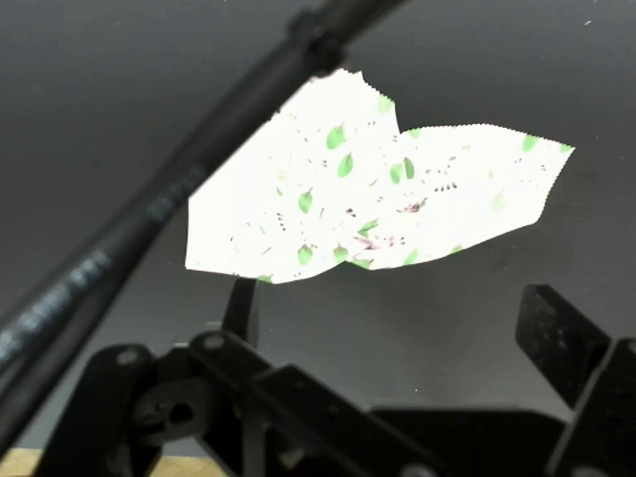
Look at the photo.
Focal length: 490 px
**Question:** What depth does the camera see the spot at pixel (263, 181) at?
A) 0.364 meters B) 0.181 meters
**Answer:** A) 0.364 meters

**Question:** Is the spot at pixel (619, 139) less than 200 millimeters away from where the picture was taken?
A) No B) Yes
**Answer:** A) No

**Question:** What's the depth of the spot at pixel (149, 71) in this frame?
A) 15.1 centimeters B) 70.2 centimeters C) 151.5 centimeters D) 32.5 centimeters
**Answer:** D) 32.5 centimeters

